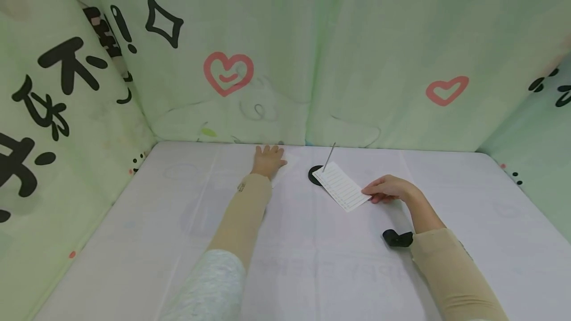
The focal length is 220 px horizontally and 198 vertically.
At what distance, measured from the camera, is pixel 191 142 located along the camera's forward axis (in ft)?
2.204

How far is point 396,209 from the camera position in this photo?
50.2cm

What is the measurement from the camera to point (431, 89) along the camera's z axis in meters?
0.510

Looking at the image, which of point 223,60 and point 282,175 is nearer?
point 223,60

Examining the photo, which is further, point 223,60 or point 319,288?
point 223,60

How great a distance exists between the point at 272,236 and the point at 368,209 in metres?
0.232

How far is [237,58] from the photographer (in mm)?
496

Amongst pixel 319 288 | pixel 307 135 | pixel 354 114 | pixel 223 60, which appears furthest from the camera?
pixel 307 135

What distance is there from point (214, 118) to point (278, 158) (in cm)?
21.8

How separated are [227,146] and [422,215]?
521mm

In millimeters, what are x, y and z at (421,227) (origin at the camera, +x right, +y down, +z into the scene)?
(264, 139, 401)

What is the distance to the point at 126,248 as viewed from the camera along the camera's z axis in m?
0.433

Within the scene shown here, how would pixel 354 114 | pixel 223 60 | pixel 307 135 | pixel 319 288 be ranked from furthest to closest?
1. pixel 307 135
2. pixel 354 114
3. pixel 223 60
4. pixel 319 288

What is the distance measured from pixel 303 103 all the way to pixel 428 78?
0.955ft

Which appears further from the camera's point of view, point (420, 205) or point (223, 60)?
point (223, 60)

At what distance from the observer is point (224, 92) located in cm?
55.0

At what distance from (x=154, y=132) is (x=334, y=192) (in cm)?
54.0

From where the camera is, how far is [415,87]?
0.511 metres

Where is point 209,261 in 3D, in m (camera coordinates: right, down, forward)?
(-0.084, 0.137, 0.264)

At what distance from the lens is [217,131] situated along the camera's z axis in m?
0.632

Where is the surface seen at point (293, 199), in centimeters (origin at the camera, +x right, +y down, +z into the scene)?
(3.7, 10.4, 52.2)

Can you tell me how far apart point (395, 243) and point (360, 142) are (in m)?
0.326

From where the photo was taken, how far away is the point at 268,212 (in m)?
0.497
